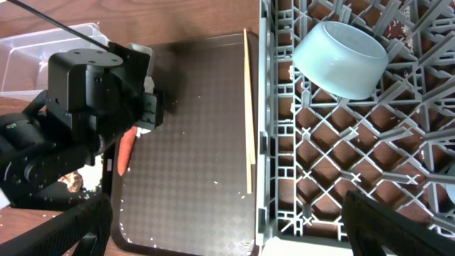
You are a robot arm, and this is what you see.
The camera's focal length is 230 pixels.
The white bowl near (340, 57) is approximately 102 mm in width.
